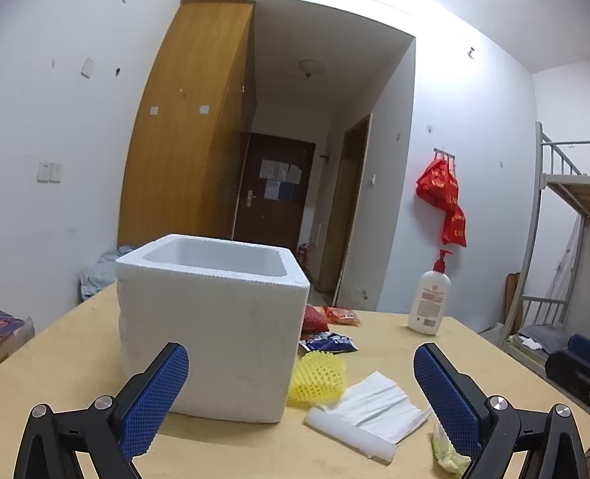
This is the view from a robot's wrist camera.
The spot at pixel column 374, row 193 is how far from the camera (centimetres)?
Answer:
Looks like 213.4 cm.
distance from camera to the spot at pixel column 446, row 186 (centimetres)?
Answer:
It's 158.1 cm away.
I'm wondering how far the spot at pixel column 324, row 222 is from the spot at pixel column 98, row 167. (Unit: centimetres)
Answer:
About 276.9 cm, straight-line.
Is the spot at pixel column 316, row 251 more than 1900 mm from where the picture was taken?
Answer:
yep
